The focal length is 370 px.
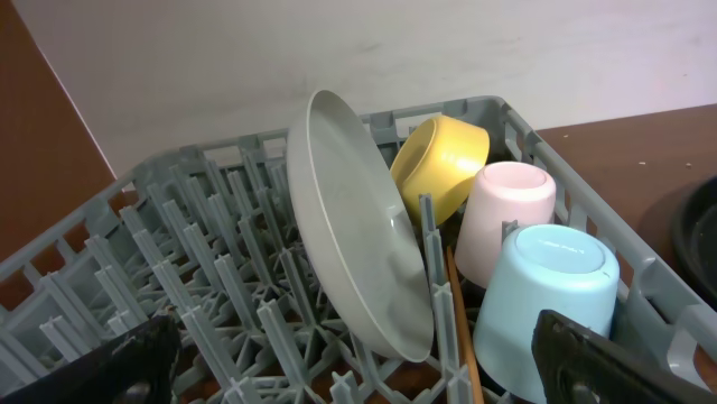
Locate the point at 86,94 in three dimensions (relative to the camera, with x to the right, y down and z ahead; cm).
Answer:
(-46.7, -18.5, 61.7)

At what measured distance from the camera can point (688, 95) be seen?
54.3cm

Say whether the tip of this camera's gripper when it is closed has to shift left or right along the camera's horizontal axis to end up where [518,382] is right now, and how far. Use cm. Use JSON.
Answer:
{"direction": "right", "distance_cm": 9.2}

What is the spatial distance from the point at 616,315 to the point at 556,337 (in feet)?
0.56

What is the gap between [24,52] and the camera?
55.7 cm

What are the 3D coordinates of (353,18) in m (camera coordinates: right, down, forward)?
(-0.009, -0.267, 0.524)

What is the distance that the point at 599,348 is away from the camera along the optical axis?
7.1cm

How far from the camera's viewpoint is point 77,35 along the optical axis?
0.57 m

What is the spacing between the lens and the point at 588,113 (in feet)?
1.86

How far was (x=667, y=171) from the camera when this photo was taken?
420 millimetres

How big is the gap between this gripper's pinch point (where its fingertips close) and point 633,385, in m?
0.06

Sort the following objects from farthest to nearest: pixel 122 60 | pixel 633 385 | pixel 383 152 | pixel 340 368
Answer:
1. pixel 122 60
2. pixel 383 152
3. pixel 340 368
4. pixel 633 385

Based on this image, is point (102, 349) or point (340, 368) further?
point (340, 368)

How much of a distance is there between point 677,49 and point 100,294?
0.80 meters

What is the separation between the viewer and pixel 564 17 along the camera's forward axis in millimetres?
502

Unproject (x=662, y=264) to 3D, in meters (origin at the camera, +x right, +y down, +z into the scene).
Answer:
(0.152, 0.031, 0.181)

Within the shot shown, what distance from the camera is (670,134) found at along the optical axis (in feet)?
1.62

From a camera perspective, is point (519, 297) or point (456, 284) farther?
point (456, 284)

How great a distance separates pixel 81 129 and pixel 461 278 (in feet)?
2.27

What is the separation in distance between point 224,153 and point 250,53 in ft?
0.53

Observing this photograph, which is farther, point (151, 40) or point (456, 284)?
point (151, 40)

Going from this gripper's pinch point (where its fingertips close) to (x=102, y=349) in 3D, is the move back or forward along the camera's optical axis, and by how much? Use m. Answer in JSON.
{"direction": "back", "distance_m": 0.023}

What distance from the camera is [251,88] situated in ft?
1.93

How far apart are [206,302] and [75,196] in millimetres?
419

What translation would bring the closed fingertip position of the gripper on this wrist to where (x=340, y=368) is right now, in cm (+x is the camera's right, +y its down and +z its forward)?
(-1.4, 9.0, 17.5)

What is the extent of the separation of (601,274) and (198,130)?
2.065ft

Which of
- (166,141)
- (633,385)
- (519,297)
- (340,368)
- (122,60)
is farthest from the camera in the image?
(166,141)
